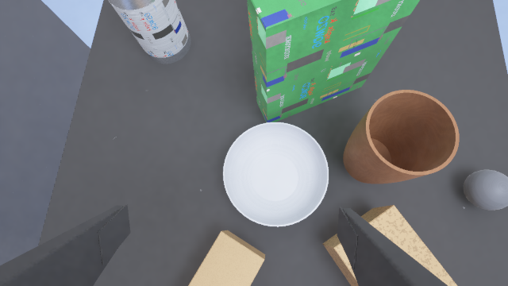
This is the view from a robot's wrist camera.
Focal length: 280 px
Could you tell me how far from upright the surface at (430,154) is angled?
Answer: 2°
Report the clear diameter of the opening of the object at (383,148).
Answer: 0.069m
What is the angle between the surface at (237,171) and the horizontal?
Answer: 43°
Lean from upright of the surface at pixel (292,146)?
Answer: 50°
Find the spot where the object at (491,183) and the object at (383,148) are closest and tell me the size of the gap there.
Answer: 0.068m
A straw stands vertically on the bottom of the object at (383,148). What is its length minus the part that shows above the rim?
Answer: 0.106m
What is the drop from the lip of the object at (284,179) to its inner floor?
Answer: 0.038m
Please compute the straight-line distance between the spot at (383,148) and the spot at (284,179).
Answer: 0.125m
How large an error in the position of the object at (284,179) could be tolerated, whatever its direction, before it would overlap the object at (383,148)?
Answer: 0.023m
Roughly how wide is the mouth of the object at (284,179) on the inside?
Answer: 0.110m
